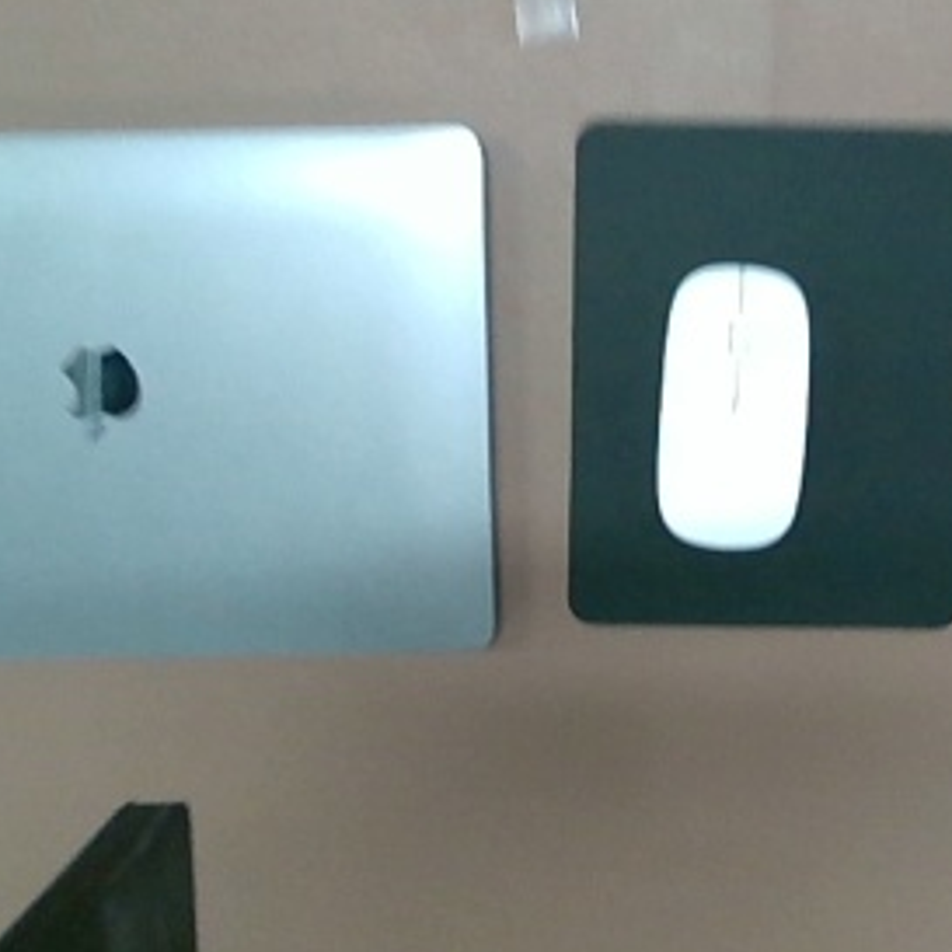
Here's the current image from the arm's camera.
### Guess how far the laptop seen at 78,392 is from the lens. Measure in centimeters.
~54.3 cm

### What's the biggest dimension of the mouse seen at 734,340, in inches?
~4.6 in

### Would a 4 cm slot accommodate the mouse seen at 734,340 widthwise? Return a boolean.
false

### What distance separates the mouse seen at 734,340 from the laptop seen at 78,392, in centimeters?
~26.5 cm

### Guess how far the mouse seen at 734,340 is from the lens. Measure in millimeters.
~553 mm

